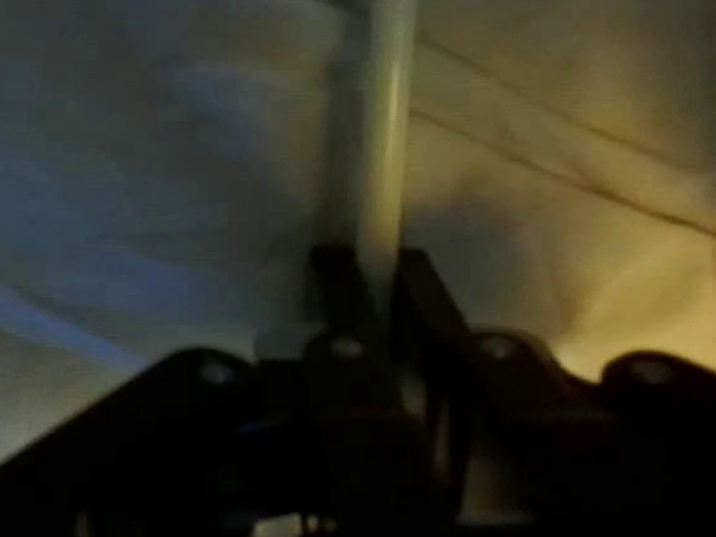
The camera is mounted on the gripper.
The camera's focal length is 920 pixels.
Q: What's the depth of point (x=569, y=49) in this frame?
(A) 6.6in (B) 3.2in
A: (A) 6.6in
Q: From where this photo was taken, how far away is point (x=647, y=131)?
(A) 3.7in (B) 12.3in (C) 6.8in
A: (C) 6.8in
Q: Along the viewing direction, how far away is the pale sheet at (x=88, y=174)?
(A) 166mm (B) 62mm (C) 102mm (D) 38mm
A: (A) 166mm
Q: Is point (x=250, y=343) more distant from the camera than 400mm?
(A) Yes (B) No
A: (B) No
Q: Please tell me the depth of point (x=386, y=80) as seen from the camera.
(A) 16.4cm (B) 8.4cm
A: (A) 16.4cm
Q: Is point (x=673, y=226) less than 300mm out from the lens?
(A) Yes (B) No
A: (A) Yes
